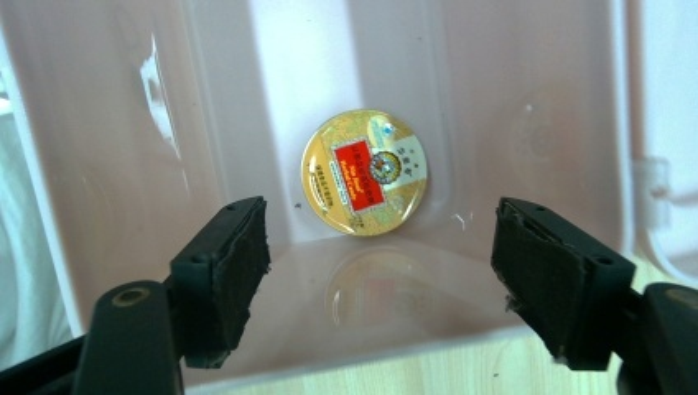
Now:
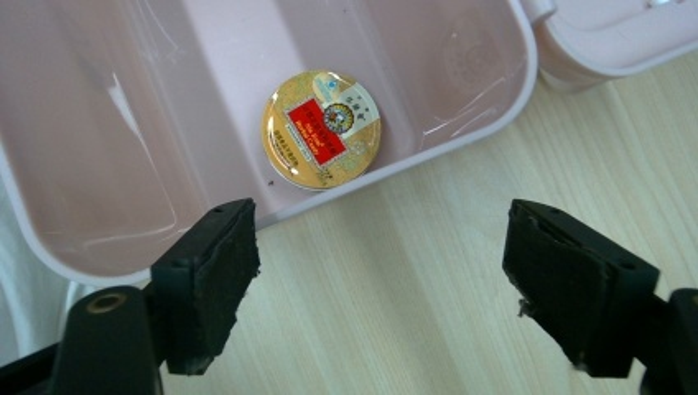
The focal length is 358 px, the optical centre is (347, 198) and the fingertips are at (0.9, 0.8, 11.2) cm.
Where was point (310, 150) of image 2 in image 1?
[348, 194]
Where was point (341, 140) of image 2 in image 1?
[382, 191]
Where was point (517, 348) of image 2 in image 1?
out of view
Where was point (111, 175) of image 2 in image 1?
[132, 162]
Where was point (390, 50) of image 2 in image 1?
[456, 99]
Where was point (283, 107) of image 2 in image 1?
[332, 143]
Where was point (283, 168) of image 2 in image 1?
[317, 205]
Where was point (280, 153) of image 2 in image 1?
[317, 190]
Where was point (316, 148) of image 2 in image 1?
[355, 193]
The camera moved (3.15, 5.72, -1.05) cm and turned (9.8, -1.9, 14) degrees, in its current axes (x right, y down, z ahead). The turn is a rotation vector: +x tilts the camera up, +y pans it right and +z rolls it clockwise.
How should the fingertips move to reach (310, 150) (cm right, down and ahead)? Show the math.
Match in image 1: (348, 194)
Lens distortion: small
Without the rotation = (348, 194) rotated by (-9.8, 1.9, -14) degrees = (366, 254)
Shift in y = 254 - 150 = 104 px
Pixels from centre = 254 - 198 = 56 px
Depth = (focal length · move down - pixels from centre · move ahead) / shift = (358 · 5.72 - 56 · (-1.05)) / 104 = (2047.76 - (-58.8)) / 104 = 2106.56 / 104 = 20.3 cm
Right of the camera = (x - centre x) · depth / focal length = (310 - 347) · 20.3 / 358 = -2.1 cm
Down from the camera = (y - centre y) · depth / focal length = (150 - 198) · 20.3 / 358 = -2.7 cm
Offset = (right, down, depth) - fingertips = (-2.1, -2.7, 20.3) - (0.9, 0.8, 11.2) = (-3.0, -3.5, 9.1) cm
Would closing now pinch that exact spot? no
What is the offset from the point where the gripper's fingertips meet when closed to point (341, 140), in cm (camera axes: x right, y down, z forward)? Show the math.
Match in image 1: (382, 191)
Lens distortion: small
Without the rotation = (382, 191) rotated by (-9.8, 1.9, -14) degrees = (399, 242)
Shift in y = 242 - 140 = 102 px
Pixels from centre = 242 - 198 = 44 px
Depth = (focal length · move down - pixels from centre · move ahead) / shift = (358 · 5.72 - 44 · (-1.05)) / 102 = (2047.76 - (-46.2)) / 102 = 2093.96 / 102 = 20.5 cm
Right of the camera = (x - centre x) · depth / focal length = (341 - 347) · 20.5 / 358 = -0.3 cm
Down from the camera = (y - centre y) · depth / focal length = (140 - 198) · 20.5 / 358 = -3.3 cm
Offset = (right, down, depth) - fingertips = (-0.3, -3.3, 20.5) - (0.9, 0.8, 11.2) = (-1.2, -4.1, 9.3) cm
Would closing now pinch that exact spot? no
